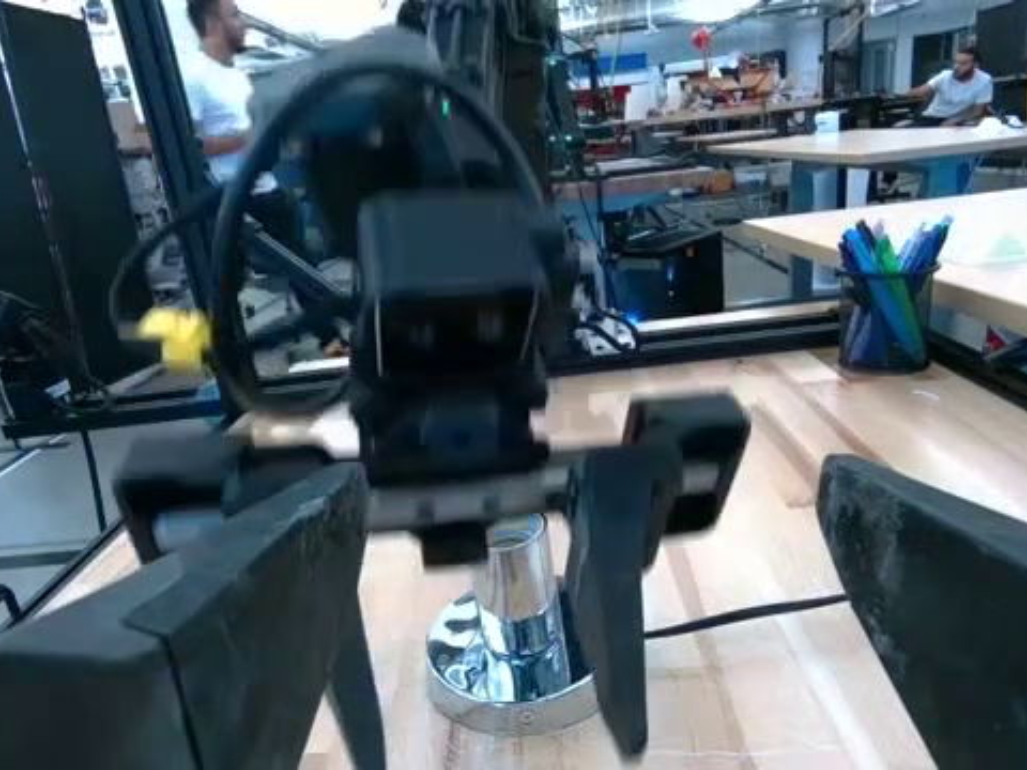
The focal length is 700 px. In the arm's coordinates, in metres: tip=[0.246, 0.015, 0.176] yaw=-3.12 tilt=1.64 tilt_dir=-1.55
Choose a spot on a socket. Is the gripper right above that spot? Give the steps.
Socket: at (518, 627)
Spot straight below the gripper: below the picture
Error right in the picture ≈ -0.032 m
Error up in the picture ≈ 0.181 m
Picture right, in the arm's axes = (cos(yaw), sin(yaw)) = (cos(-3.12), sin(-3.12)) = (-1.000, -0.022)
Picture up, in the arm's axes = (-sin(yaw), cos(yaw)) = (0.022, -1.000)
Move = error right · picture right + error up · picture up = -0.032 · (-1.000, -0.022) + 0.181 · (0.022, -1.000) = (0.036, -0.180) m
Target = tip + move = (0.246, 0.015) + (0.036, -0.180) = (0.282, -0.165) m
Distance to move = √(0.036² + (-0.180)²) = 0.184 m
Lined up (within 0.02 m)? 0.184 ≥ 0.02, so no
